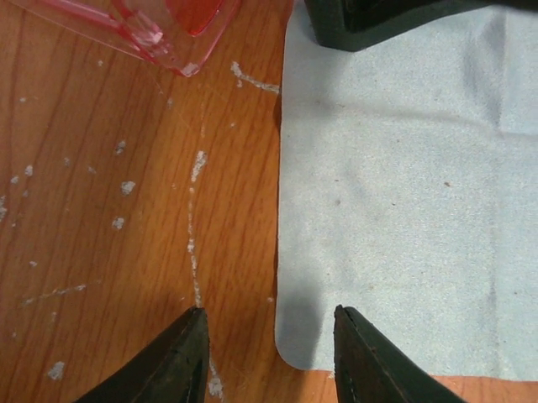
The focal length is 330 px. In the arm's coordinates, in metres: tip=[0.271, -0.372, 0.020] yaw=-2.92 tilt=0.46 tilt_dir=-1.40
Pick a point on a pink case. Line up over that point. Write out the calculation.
Pink case: at (157, 39)
Going straight down, the gripper lands at: (270, 309)
Error right in the image ≈ -0.030 m
Error up in the image ≈ 0.080 m
Image right, in the arm's axes = (cos(yaw), sin(yaw)) = (cos(-2.92), sin(-2.92)) = (-0.976, -0.220)
Image up, in the arm's axes = (-sin(yaw), cos(yaw)) = (0.220, -0.976)
Move = error right * image right + error up * image up = -0.030 * (-0.976, -0.220) + 0.080 * (0.220, -0.976) = (0.047, -0.071) m
Goal = tip + move = (0.271, -0.372) + (0.047, -0.071) = (0.318, -0.443) m
Distance to move = sqrt(0.047^2 + (-0.071)^2) = 0.085 m
Already lined up (within 0.02 m)? 0.085 >= 0.02, so no
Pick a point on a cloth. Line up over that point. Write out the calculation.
Cloth: at (408, 209)
Going straight down, the gripper lands at: (270, 309)
Error right in the image ≈ 0.046 m
Error up in the image ≈ 0.033 m
Image right, in the arm's axes = (cos(yaw), sin(yaw)) = (cos(-2.92), sin(-2.92)) = (-0.976, -0.220)
Image up, in the arm's axes = (-sin(yaw), cos(yaw)) = (0.220, -0.976)
Move = error right * image right + error up * image up = 0.046 * (-0.976, -0.220) + 0.033 * (0.220, -0.976) = (-0.038, -0.042) m
Goal = tip + move = (0.271, -0.372) + (-0.038, -0.042) = (0.233, -0.414) m
Distance to move = sqrt((-0.038)^2 + (-0.042)^2) = 0.057 m
Already lined up (within 0.02 m)? 0.057 >= 0.02, so no
